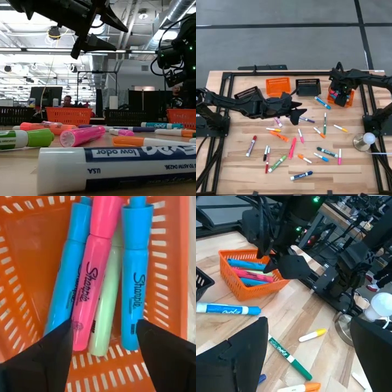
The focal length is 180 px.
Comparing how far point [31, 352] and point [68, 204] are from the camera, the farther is point [68, 204].
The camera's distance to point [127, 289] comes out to 12.6 cm.
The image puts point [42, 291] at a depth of 14.4 cm.
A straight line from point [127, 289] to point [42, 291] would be 6.9 cm long.
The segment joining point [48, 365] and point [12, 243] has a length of 10.2 cm.
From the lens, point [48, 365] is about 6.0 cm away.
